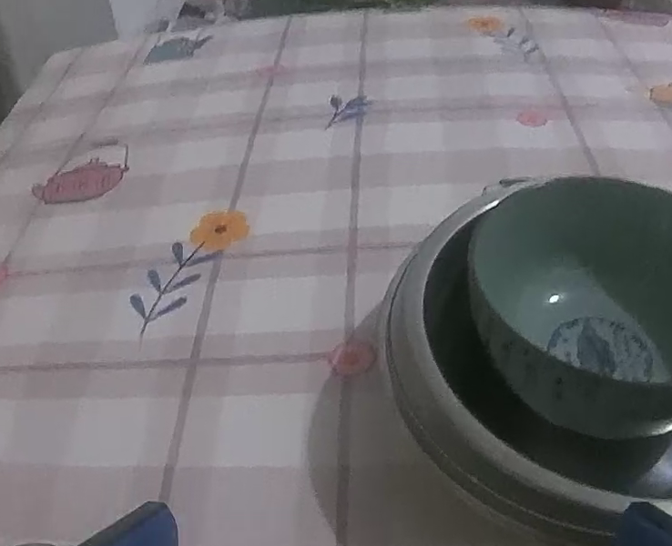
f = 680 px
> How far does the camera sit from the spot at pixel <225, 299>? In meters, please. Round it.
0.35 meters
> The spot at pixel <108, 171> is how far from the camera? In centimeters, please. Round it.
46 centimeters
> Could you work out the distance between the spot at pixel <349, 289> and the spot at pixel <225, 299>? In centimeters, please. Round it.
6 centimeters
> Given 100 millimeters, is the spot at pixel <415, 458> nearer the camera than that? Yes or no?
no
